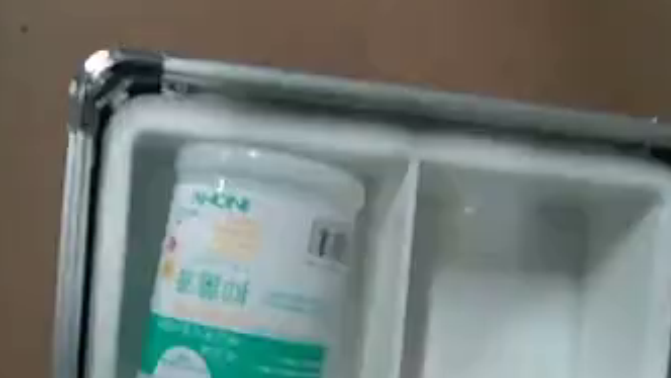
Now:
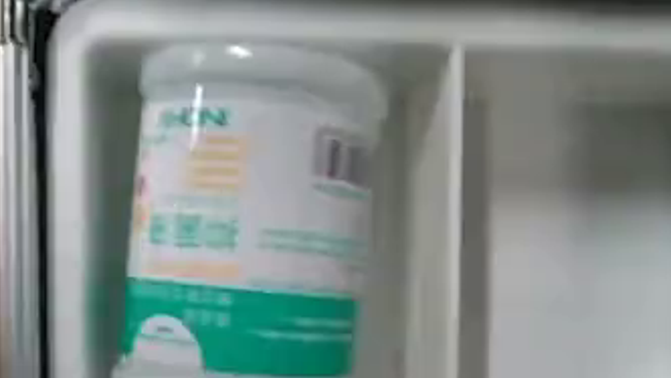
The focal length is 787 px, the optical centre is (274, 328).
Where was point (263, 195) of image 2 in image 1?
[265, 263]
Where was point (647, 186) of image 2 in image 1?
[553, 269]
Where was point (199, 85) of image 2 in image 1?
[222, 177]
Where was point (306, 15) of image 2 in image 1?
[305, 128]
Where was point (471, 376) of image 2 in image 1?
out of view
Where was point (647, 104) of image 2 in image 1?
[557, 206]
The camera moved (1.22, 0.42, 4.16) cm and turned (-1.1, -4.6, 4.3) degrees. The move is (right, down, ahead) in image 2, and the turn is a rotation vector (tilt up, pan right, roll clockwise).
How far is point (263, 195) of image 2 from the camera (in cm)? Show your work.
In image 1: (265, 263)
Lens distortion: small
Without the rotation = (265, 263) rotated by (1.1, 4.6, -4.3) degrees = (323, 246)
Disparity in x = 323 − 263 = 60 px
Pixels from centre = 323 − 274 = 49 px
Depth = (focal length × move right − pixels from centre × move ahead) ÷ disparity = (787 × 1.22 − 49 × 4.16) ÷ 60 = (960.14 − 203.84) ÷ 60 = 756.3 ÷ 60 = 12.6 cm
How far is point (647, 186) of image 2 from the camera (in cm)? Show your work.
In image 1: (553, 269)
Lens distortion: small
Without the rotation = (553, 269) rotated by (1.1, 4.6, -4.3) degrees = (621, 228)
Disparity in y = 228 − 186 = 42 px
Pixels from centre = 228 − 328 = -100 px
Depth = (focal length × move down − pixels from centre × move ahead) ÷ disparity = (787 × 0.42 − (-100) × 4.16) ÷ 42 = (330.54 − (-416)) ÷ 42 = 746.54 ÷ 42 = 17.8 cm
